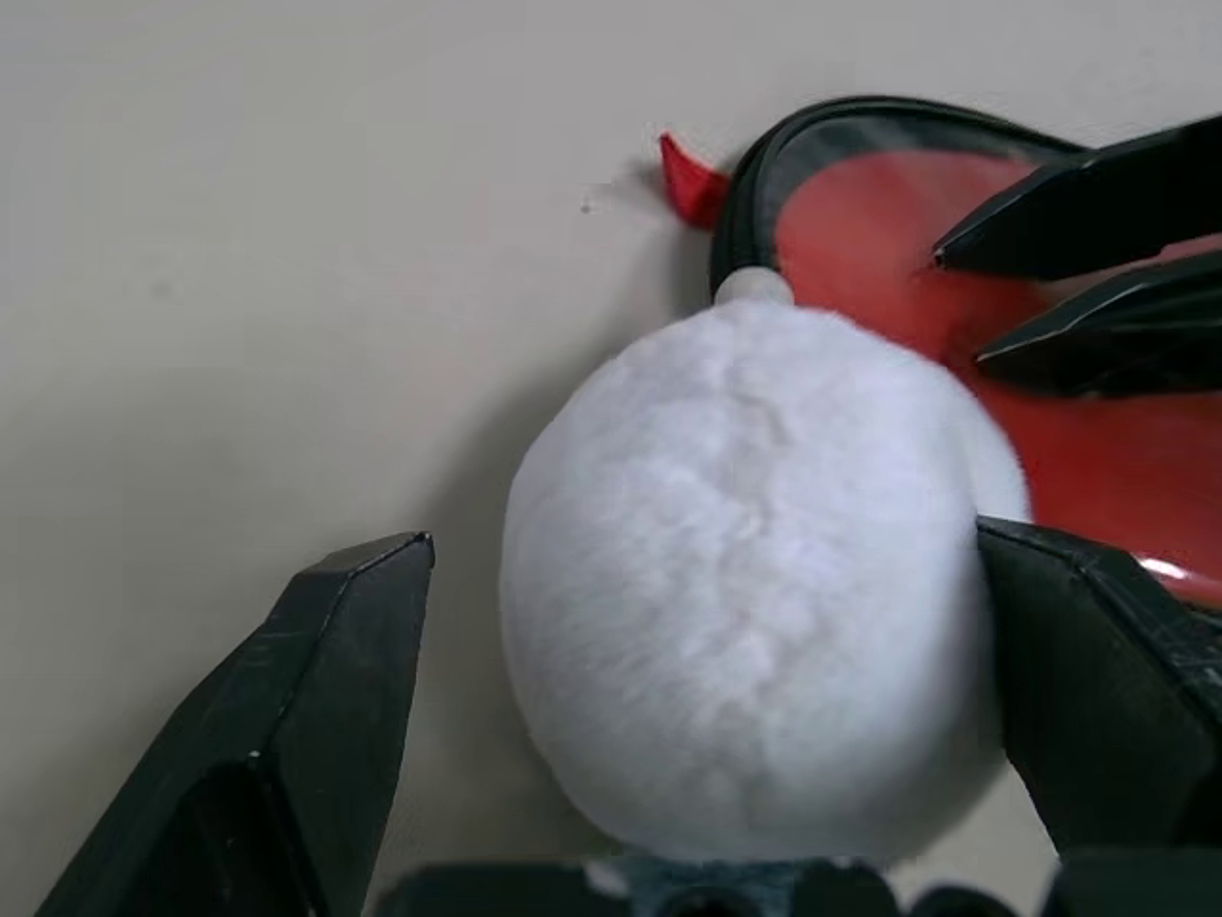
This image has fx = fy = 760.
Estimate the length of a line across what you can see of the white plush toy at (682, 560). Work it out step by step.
Real size ≈ 5.8 cm
Edge pixels: (502, 544), (985, 589)
Apparent size = √((985 − 502)² + (589 − 544)²) = 485 px
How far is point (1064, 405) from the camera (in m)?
0.160
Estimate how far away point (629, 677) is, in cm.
7.9
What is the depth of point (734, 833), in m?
0.074
